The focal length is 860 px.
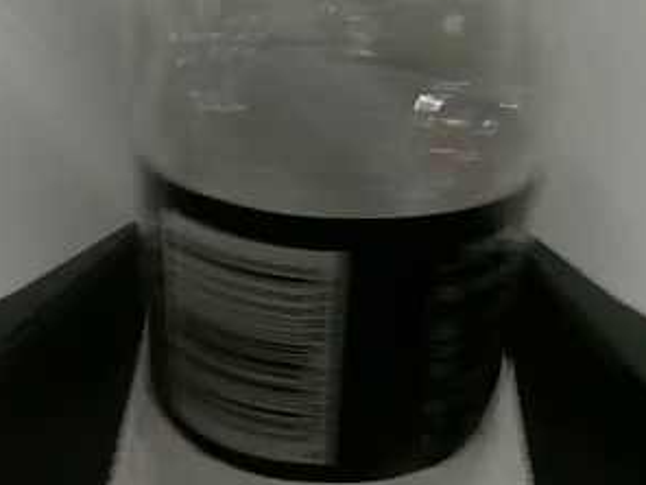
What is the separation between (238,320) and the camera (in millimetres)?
117

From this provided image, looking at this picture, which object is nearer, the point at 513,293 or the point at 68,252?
the point at 513,293

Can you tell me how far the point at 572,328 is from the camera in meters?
0.101

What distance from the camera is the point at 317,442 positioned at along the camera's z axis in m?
0.122

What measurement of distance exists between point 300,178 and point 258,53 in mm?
17

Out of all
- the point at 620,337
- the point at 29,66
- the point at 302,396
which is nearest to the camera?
the point at 620,337

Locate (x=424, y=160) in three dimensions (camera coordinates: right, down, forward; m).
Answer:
(0.013, -0.011, 0.109)

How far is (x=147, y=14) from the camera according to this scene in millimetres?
146

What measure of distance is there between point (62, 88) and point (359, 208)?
74mm

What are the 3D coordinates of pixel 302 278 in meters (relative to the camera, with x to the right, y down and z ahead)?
(-0.003, 0.004, 0.111)

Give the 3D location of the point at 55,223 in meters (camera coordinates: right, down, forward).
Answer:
(-0.052, -0.004, 0.170)

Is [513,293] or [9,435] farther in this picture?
[513,293]

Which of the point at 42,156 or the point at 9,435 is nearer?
the point at 9,435

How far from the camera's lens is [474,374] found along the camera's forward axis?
12.7 cm

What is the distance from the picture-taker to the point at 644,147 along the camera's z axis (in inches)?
5.77

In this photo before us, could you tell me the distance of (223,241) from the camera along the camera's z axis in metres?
0.112

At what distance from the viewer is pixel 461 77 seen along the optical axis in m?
0.111

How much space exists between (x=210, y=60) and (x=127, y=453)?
116 millimetres

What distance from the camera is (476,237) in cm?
11.5

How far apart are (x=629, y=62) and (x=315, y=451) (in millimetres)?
81

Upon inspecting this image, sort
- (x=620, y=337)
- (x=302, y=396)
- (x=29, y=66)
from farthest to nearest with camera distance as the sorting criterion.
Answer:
1. (x=29, y=66)
2. (x=302, y=396)
3. (x=620, y=337)

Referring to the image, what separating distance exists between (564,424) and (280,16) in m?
0.062
